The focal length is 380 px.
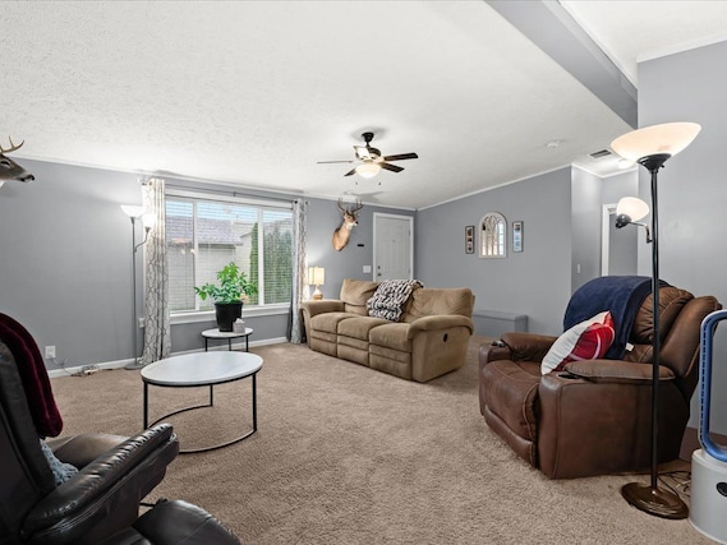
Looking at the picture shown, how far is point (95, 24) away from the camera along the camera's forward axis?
2.06 meters

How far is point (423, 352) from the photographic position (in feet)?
12.0

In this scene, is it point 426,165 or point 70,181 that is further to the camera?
point 426,165

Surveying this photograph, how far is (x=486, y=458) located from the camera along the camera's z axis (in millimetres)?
2233

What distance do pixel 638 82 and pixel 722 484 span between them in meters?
2.68

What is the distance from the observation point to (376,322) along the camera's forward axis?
14.2 ft

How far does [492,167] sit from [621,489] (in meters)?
4.31

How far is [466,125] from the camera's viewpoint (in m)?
3.76

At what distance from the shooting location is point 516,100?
10.7ft

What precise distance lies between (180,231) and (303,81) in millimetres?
2981

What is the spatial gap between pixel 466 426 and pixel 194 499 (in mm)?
1767

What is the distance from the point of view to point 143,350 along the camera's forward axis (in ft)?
14.6

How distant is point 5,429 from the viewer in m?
0.78

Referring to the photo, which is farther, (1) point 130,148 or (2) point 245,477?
(1) point 130,148

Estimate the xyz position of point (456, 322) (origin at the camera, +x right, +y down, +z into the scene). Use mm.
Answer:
(977, 521, 3940)

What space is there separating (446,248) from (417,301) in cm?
280

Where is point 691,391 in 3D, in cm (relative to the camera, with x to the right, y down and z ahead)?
(181, 65, 208)

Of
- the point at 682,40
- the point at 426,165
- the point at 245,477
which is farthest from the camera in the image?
the point at 426,165

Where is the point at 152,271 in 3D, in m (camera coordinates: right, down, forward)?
(-2.50, -0.02, 4.44)

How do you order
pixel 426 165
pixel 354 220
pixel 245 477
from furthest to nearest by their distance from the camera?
1. pixel 354 220
2. pixel 426 165
3. pixel 245 477

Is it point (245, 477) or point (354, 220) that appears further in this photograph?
point (354, 220)

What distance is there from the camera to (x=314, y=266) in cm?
606

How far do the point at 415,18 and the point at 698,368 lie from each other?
2.51 m
